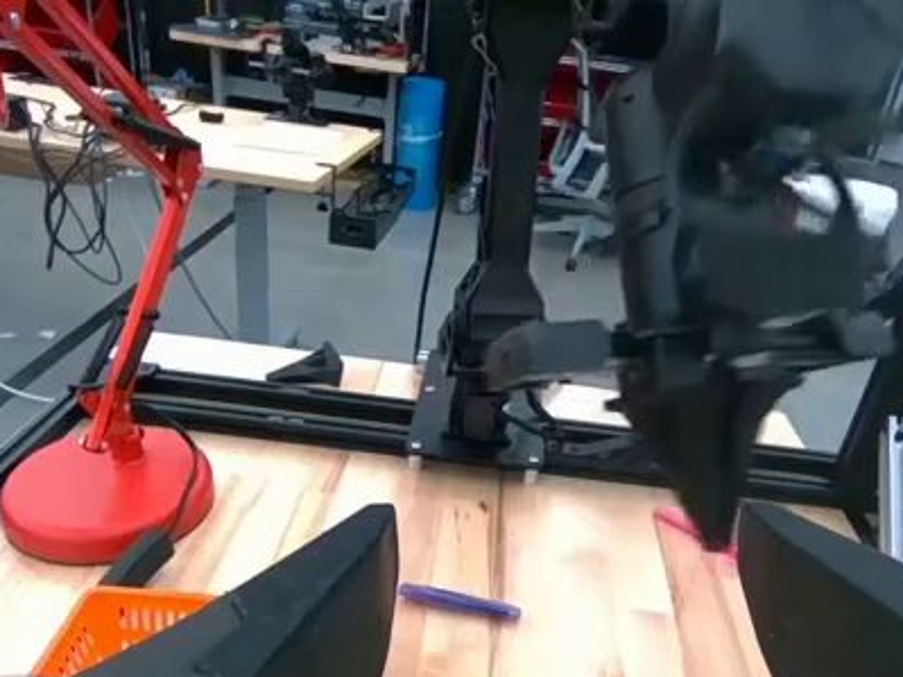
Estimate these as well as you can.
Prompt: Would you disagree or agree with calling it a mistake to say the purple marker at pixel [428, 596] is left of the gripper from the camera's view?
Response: Disagree

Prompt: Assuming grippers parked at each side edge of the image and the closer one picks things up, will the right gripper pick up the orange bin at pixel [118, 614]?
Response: No

